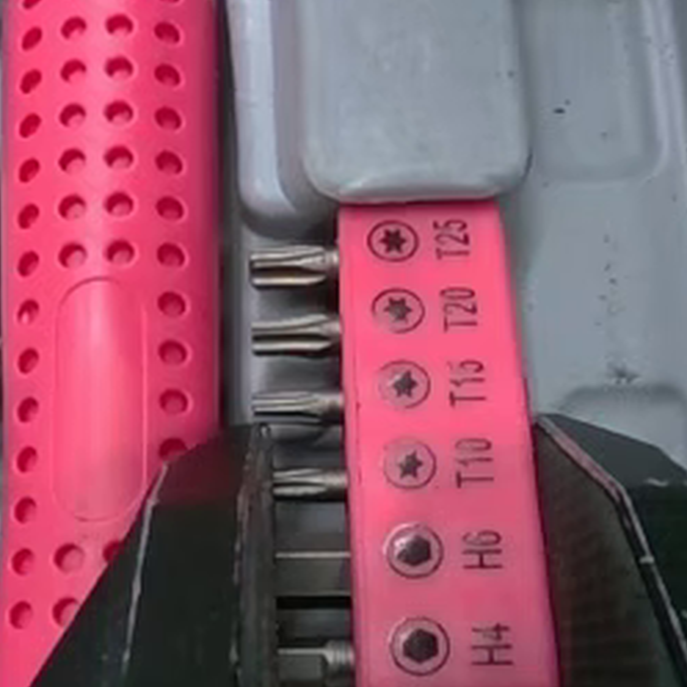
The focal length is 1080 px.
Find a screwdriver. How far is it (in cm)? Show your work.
Position in the image: (108, 12)
Endpoints: (1, 250), (216, 257)
Apparent size = √((216 − 1)² + (257 − 250)²) = 215 px
True size ≈ 2.0 cm
Distance from the camera = focal length × true size ÷ apparent size = 1080 × 2.0 ÷ 215 = 10.0 cm
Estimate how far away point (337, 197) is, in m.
0.098
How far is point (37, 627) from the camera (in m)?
0.090
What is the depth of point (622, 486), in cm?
7.8
